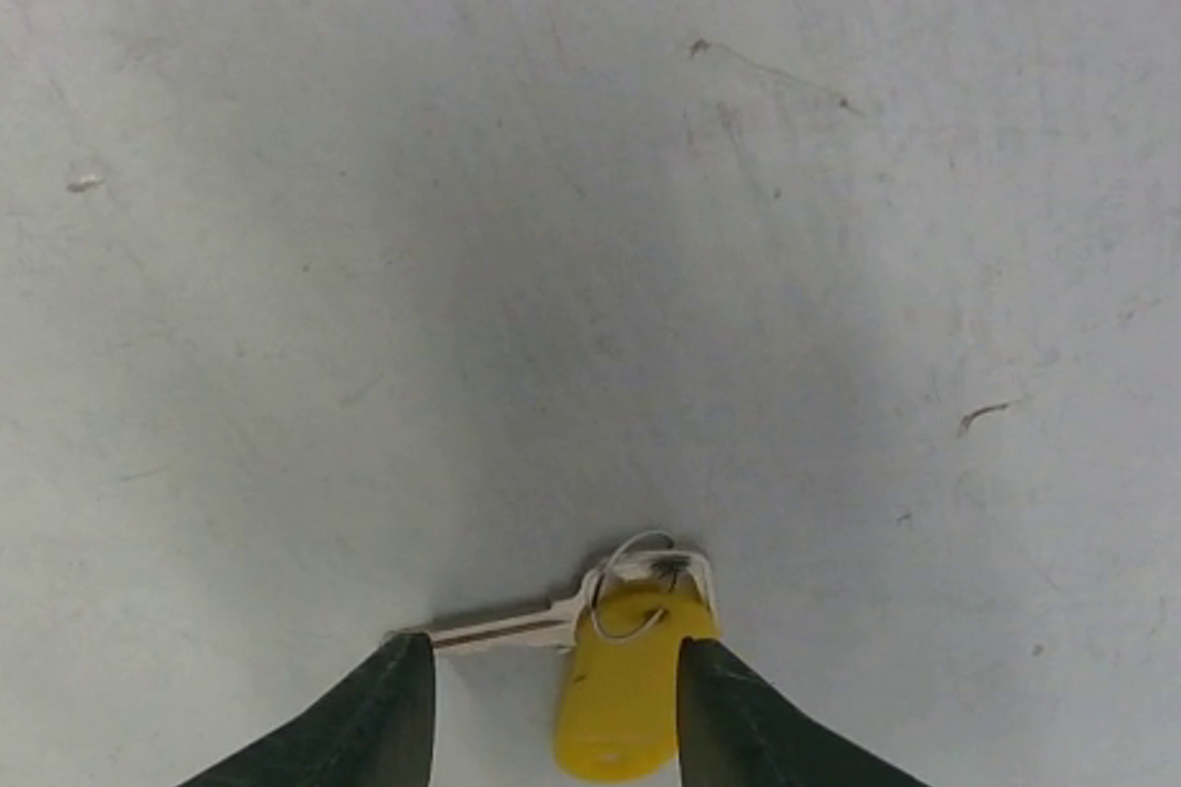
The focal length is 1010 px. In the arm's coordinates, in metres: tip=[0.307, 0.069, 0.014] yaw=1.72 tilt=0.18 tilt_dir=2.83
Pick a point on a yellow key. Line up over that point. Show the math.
Yellow key: pixel (618, 706)
Where the gripper would land: (547, 609)
Offset right in the picture ≈ 0.011 m
Offset up in the picture ≈ -0.020 m
Picture right, in the arm's axes = (cos(yaw), sin(yaw)) = (cos(1.72), sin(1.72)) = (-0.149, 0.989)
Picture up, in the arm's axes = (-sin(yaw), cos(yaw)) = (-0.989, -0.149)
Move = offset right · picture right + offset up · picture up = 0.011 · (-0.149, 0.989) + (-0.020) · (-0.989, -0.149) = (0.018, 0.014) m
Target = tip + move = (0.307, 0.069) + (0.018, 0.014) = (0.325, 0.083) m
Distance to move = √(0.018² + 0.014²) = 0.023 m
Lined up already (within 0.02 m)? 0.023 ≥ 0.02, so no
